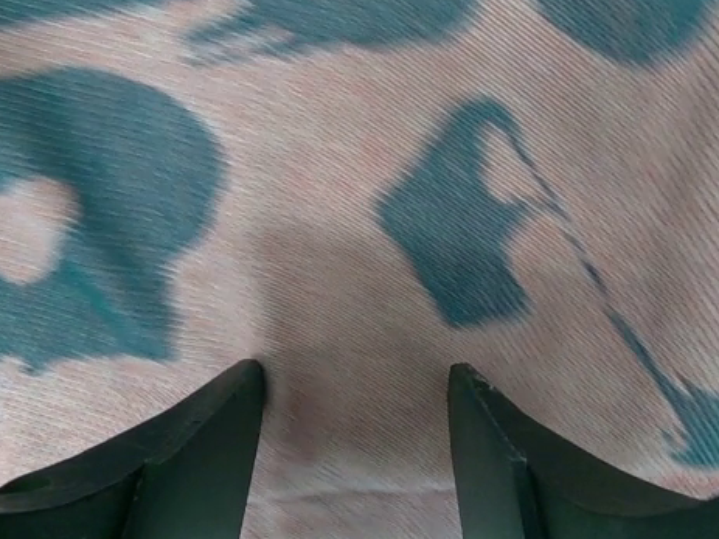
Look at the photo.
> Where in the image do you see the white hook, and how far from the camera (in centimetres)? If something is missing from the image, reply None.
None
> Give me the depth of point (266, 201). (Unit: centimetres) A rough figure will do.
Somewhere near 14 cm.
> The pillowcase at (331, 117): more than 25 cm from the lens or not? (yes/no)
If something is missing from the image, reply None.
no
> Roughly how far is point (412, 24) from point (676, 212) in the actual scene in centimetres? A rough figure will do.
Close to 7 cm.
